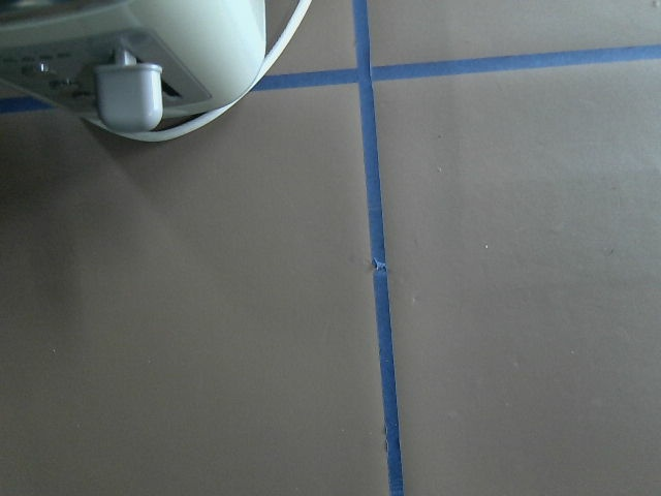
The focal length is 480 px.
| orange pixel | no orange in view |
